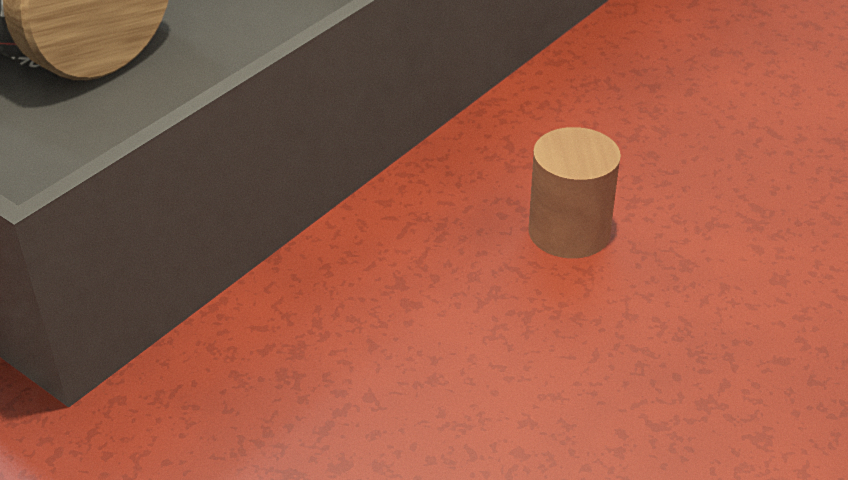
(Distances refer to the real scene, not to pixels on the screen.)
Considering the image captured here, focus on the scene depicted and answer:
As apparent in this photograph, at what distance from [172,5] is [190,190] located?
0.656 ft

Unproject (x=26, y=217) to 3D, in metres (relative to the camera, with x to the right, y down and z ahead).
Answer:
(-0.108, -0.006, 0.333)

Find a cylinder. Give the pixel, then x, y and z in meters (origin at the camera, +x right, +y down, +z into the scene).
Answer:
(573, 192), at (0.050, -0.016, 0.411)

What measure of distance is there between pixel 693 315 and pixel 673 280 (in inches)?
0.69

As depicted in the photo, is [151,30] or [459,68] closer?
[459,68]

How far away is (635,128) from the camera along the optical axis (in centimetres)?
48.8

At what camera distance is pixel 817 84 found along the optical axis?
0.511 m

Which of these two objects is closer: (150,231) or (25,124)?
(150,231)

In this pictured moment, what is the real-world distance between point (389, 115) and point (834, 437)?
194 mm

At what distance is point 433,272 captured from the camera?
425 mm

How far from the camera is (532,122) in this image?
0.491m

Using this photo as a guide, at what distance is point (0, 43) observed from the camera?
479mm

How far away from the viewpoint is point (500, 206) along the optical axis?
1.483 feet

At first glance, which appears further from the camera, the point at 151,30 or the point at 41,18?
the point at 151,30

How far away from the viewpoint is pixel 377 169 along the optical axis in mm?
465

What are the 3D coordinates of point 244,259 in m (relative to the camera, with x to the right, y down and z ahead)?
(-0.062, 0.007, 0.421)

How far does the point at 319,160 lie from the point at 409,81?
2.01 inches

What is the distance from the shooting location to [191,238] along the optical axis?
1.289 ft
